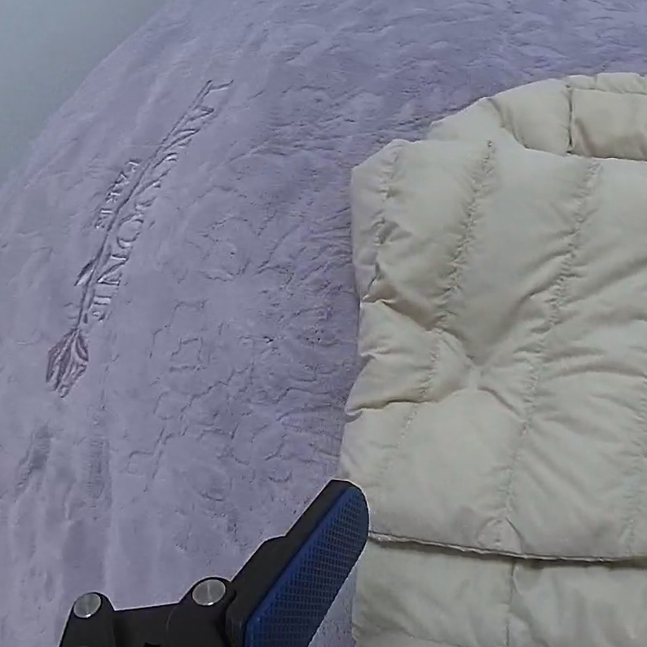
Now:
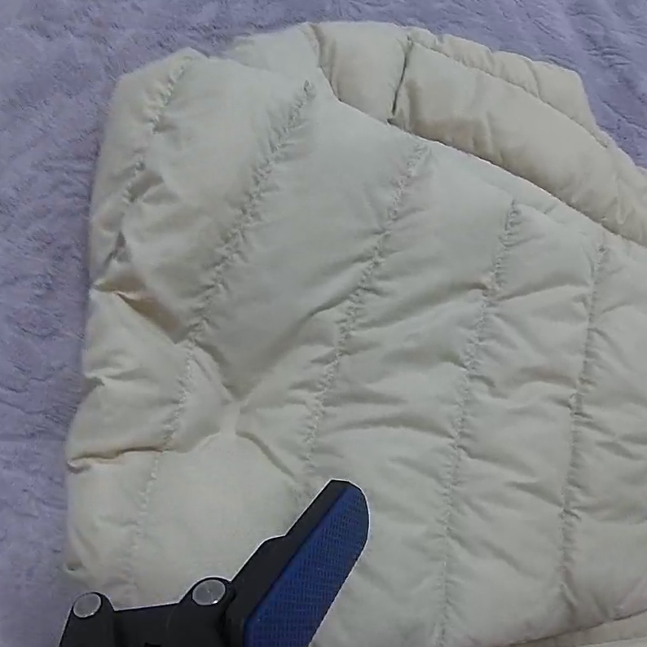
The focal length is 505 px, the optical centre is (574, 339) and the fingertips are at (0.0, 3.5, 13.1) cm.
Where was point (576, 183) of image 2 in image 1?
out of view
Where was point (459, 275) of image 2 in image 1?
[641, 252]
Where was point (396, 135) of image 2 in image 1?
[570, 161]
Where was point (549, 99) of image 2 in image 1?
out of view
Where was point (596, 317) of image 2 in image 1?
out of view
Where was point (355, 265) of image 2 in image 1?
[555, 258]
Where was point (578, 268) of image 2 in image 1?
out of view
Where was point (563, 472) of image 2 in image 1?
out of view
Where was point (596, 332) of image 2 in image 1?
out of view
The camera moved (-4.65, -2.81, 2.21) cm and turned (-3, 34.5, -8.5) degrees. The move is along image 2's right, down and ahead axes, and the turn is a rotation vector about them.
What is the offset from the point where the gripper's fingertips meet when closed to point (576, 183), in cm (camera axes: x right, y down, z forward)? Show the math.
In image 1: out of view, so can't triangulate
Depth by eye ≈ 19.7 cm
Right of the camera ≈ 0.1 cm
Down from the camera ≈ -6.3 cm
From the fingertips = (right, down, depth) − fingertips = (0.1, -6.3, 19.7) − (0.0, 3.5, 13.1) = (0.1, -9.8, 6.6) cm
Is that point where the fingertips would close? no
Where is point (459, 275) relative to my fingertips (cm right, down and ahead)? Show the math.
In image 1: (641, 252)
Lens distortion: small
With the camera's turn undone = (641, 252) rotated by (3, -34.5, 8.5) degrees = (334, 201)
Disparity in x = 334 − 459 = -125 px
Pixels from centre = 334 − 574 = -240 px
Depth = (focal length × move right − pixels from centre × move ahead) / disparity = (505 × (-4.65) − (-240) × 2.21) / (-125) = (-2348.25 − (-530.4)) / (-125) = -1817.85 / (-125) = 14.5 cm
Right of the camera = (x − centre x) × depth / focal length = (459 − 574) × 14.5 / 505 = -3.3 cm
Down from the camera = (y − centre y) × depth / focal length = (275 − 339) × 14.5 / 505 = -1.8 cm
From the fingertips = (right, down, depth) − fingertips = (-3.3, -1.8, 14.5) − (0.0, 3.5, 13.1) = (-3.3, -5.3, 1.4) cm
Is that point where the fingertips would close? no
